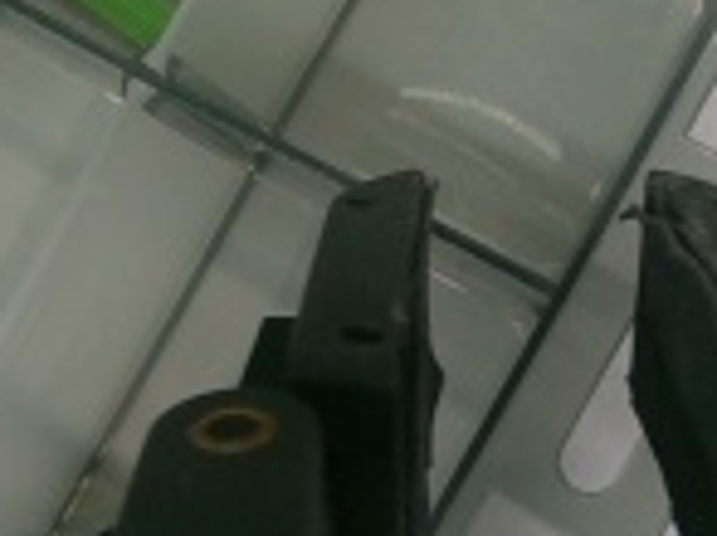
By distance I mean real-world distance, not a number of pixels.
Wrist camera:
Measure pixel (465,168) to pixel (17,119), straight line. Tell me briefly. 6.6 cm
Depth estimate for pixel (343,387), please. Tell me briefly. Pixel (343,387) sits about 7.3 cm away.
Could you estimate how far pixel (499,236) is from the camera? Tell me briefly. Roughly 14.4 cm.
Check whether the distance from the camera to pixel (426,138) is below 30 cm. yes
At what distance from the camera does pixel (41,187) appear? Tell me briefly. Its depth is about 15.8 cm.
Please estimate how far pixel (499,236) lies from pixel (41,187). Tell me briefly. Somewhere around 6.7 cm.
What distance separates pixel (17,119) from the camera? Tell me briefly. It's about 15.9 cm away.
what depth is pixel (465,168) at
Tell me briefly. Its depth is about 14.5 cm.
